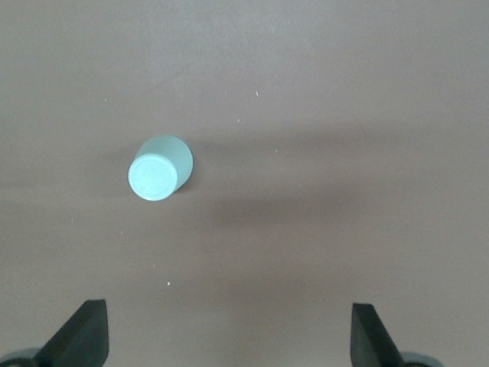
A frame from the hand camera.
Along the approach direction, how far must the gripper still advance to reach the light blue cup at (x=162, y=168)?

Close to 314 mm.

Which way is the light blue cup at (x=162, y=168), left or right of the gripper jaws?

Going by the photo, left.

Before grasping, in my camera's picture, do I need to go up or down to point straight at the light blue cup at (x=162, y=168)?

In the picture, up.

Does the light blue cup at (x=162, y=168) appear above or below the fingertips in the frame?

The light blue cup at (x=162, y=168) appears above the fingertips in the frame.

